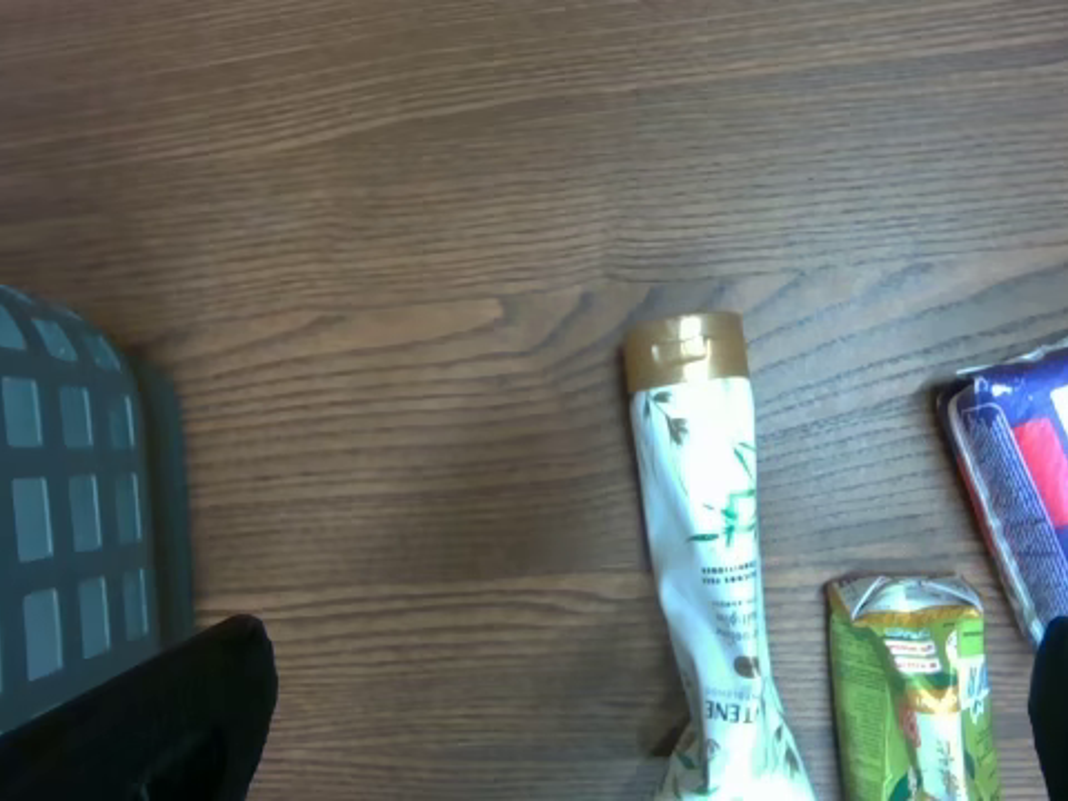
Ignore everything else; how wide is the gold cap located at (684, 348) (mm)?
24 mm.
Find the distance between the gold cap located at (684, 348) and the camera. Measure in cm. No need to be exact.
27 cm.
